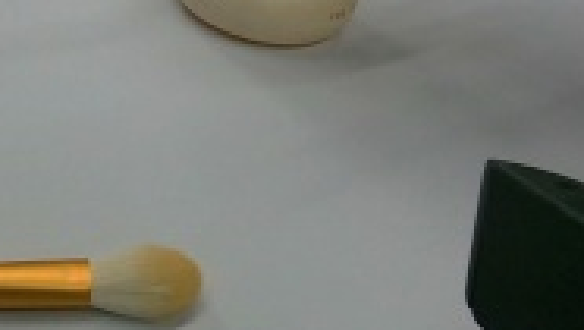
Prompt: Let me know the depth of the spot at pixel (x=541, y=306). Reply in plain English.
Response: 94 mm.

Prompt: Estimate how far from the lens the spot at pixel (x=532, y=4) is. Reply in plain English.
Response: 497 mm or so.

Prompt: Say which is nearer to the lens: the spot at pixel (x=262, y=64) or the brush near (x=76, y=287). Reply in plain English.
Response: Going with the brush near (x=76, y=287).

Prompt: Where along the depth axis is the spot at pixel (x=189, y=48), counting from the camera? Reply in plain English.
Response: Depth: 342 mm.

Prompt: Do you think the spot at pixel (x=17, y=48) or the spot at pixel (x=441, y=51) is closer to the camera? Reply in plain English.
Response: The spot at pixel (x=17, y=48), it seems.

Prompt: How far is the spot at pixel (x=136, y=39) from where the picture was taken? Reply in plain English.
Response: It's roughly 336 mm from the lens.

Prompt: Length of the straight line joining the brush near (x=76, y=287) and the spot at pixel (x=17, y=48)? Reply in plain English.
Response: The distance is about 150 mm.

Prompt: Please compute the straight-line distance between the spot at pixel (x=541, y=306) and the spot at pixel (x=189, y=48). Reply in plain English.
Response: About 273 mm.

